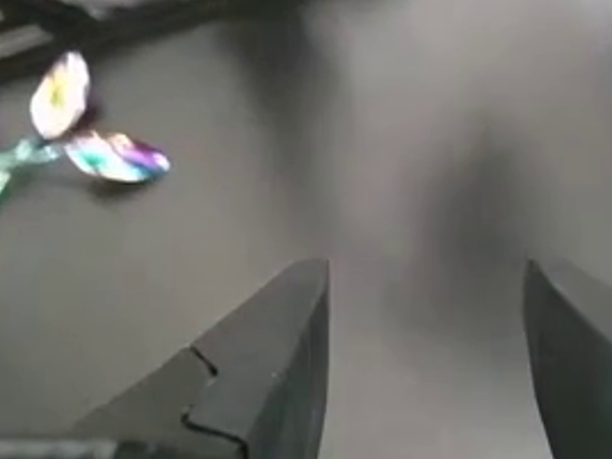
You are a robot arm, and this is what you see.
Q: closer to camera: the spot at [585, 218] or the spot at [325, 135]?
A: The spot at [585, 218].
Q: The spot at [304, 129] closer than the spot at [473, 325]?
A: no
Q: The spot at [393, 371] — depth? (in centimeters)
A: It's roughly 30.7 centimeters from the lens.
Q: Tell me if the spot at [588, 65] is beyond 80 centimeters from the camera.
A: no
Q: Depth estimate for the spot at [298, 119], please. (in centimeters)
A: Roughly 42.8 centimeters from the viewpoint.
